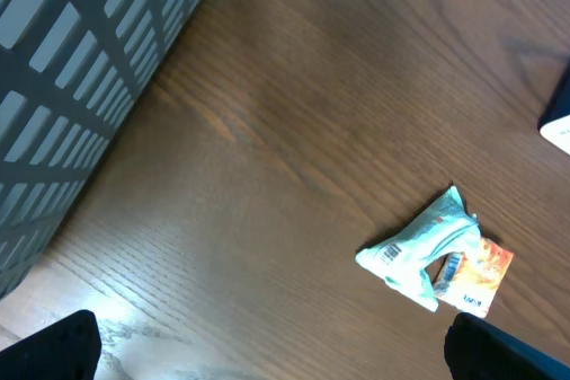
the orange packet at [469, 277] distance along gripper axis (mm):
223
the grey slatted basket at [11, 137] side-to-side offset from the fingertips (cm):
10.4 left
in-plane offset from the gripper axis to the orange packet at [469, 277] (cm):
19.8 right; 15.3 down
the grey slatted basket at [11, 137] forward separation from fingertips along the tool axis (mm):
72
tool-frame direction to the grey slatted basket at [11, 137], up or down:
up
